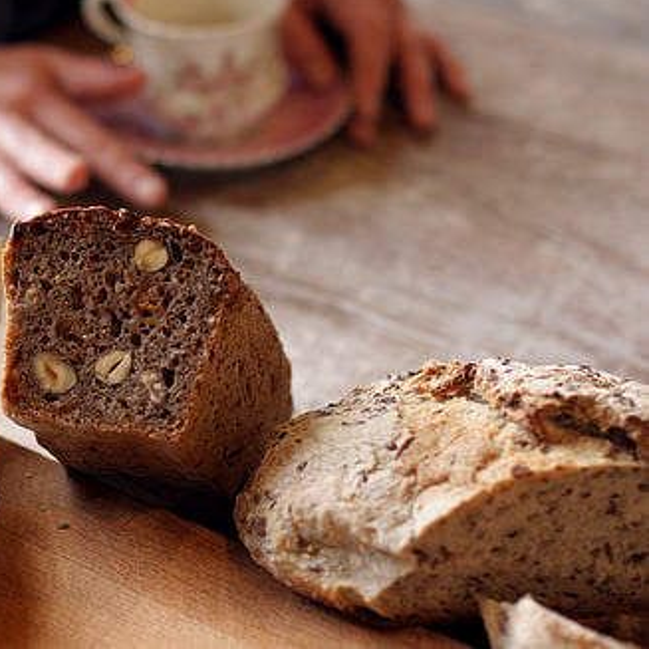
Am I right that the loaf of seeded bread seen at x=141, y=354 is closer to the camera than the saucer, or not? Yes
Who is nearer to the camera, the spot at pixel x=473, y=245 or the spot at pixel x=526, y=461? The spot at pixel x=526, y=461
For my depth test, please say which of the spot at pixel x=606, y=183 and the spot at pixel x=195, y=469 is the farther object. The spot at pixel x=606, y=183
Estimate how far the loaf of seeded bread seen at x=141, y=354 lies from the saucer seen at x=245, y=149 in the physical scene. 29.0 cm
Next, the distance between the spot at pixel x=473, y=245 and the spot at pixel x=526, y=461. 25.7 cm
How far is the spot at pixel x=195, y=469 away from the spot at pixel x=606, y=183? 32.7 cm
